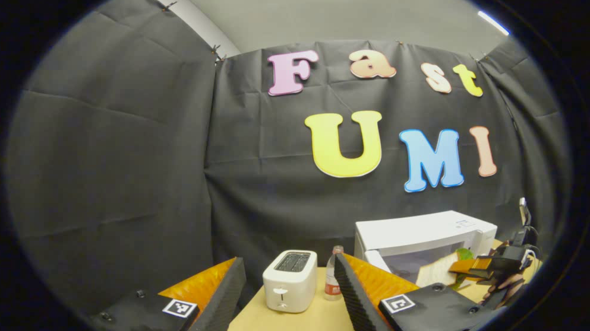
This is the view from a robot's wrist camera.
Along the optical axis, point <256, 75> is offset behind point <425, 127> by 221 millimeters.
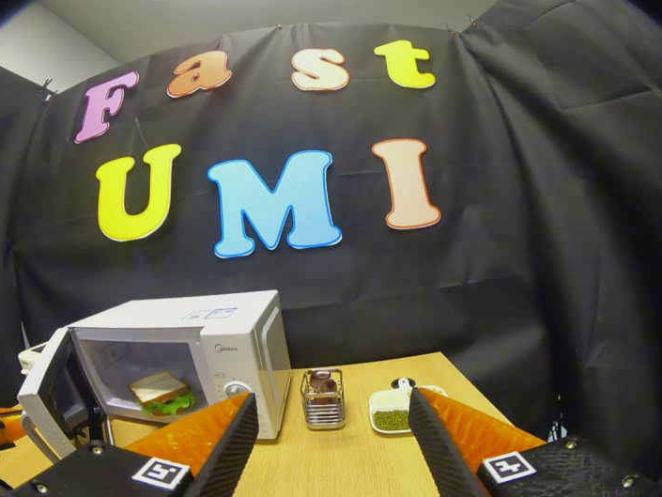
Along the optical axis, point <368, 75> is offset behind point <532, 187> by 134 millimeters.
